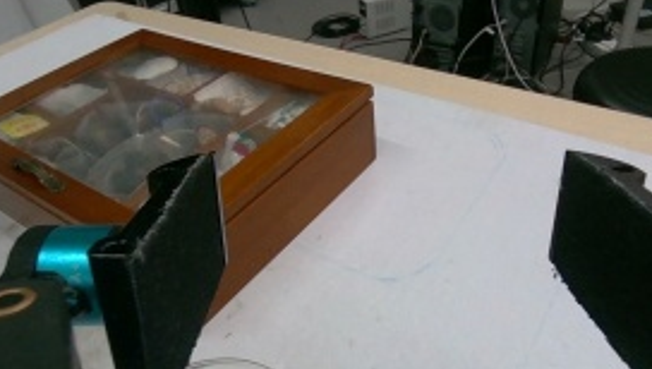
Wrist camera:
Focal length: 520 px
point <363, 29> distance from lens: 212.9 cm
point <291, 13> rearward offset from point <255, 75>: 203.1 cm
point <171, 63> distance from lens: 45.4 cm
